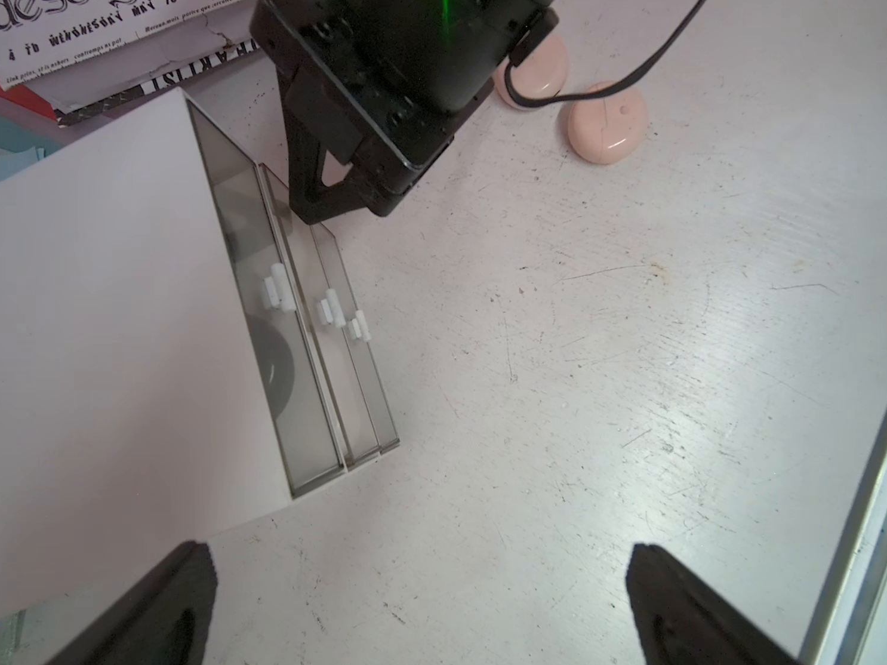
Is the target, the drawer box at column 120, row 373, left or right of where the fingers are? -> Hmm, left.
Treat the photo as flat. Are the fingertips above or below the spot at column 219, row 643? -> The fingertips appear above the spot at column 219, row 643 in the photo.
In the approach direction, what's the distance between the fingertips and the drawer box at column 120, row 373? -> 6.5 centimeters or so.
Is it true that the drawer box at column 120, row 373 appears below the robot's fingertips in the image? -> No.
